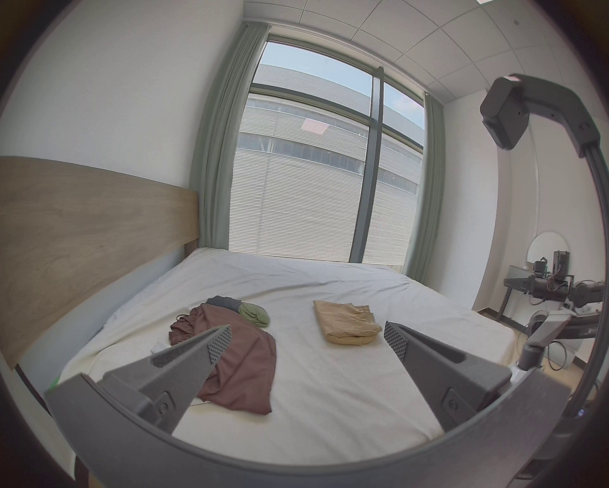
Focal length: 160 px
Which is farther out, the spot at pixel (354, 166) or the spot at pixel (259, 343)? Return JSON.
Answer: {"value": "spot at pixel (354, 166)"}
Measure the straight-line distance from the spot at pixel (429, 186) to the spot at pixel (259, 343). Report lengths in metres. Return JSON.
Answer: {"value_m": 2.35}
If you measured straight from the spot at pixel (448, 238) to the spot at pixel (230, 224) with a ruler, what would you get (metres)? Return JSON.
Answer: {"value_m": 2.52}
